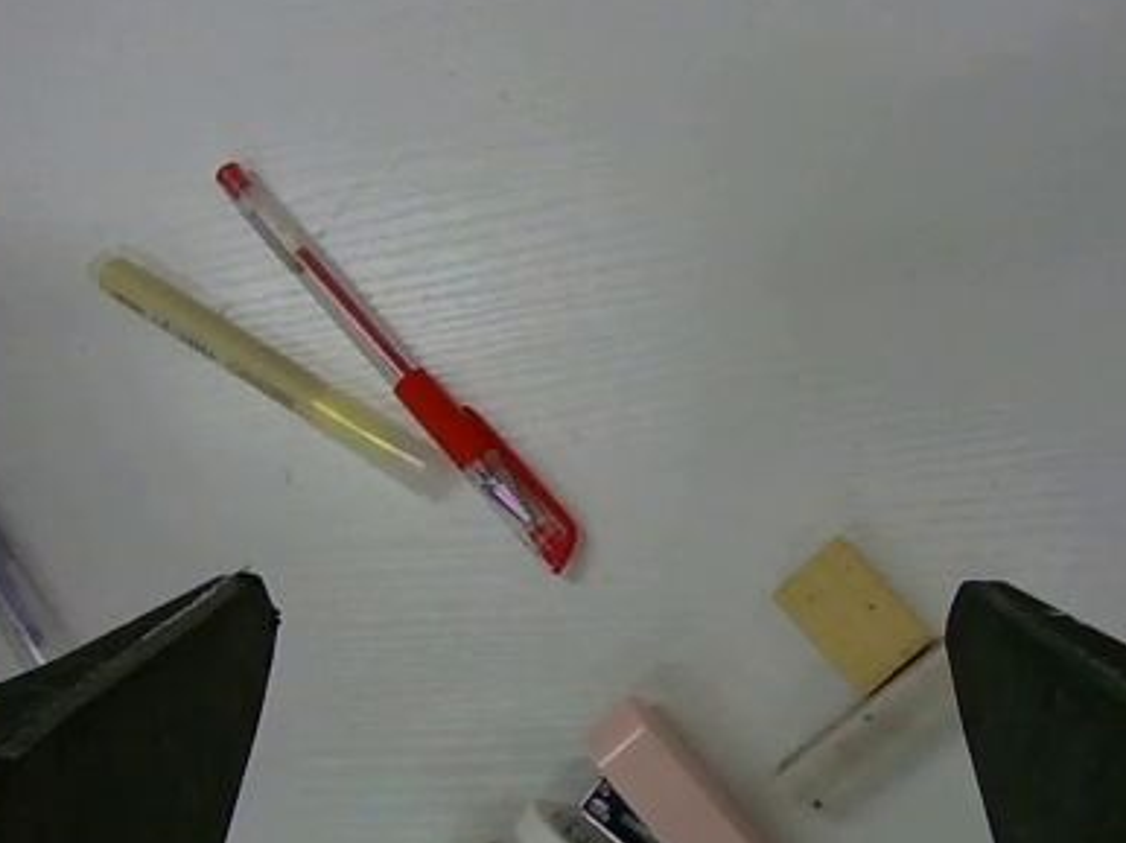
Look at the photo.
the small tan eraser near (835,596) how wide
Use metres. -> About 0.022 m, judging by the image.
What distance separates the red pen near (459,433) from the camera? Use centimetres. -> About 29.4 cm from the camera.
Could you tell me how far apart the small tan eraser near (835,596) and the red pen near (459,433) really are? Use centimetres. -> Somewhere around 10.2 cm.
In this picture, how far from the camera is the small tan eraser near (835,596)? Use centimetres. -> Approximately 26.9 cm.
